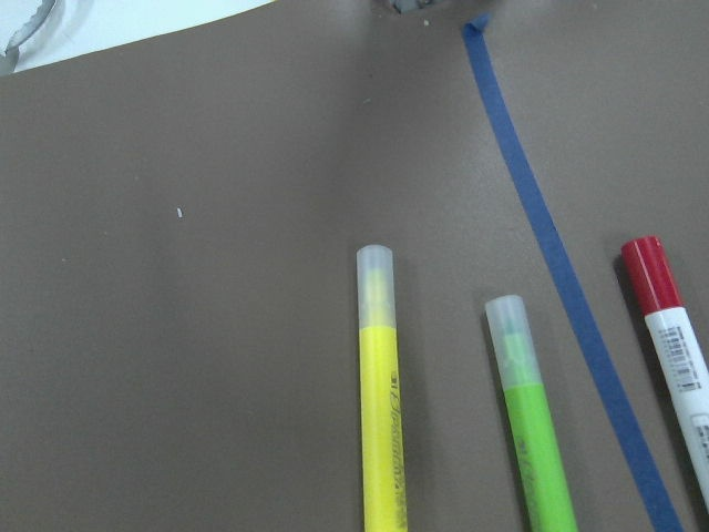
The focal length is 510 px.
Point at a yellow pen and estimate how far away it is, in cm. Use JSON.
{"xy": [382, 440], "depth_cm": 19.5}
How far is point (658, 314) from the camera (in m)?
0.20
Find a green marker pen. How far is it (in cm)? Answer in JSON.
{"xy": [550, 509], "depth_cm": 18.5}
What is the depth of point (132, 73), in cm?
27.8
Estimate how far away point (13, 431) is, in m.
0.22
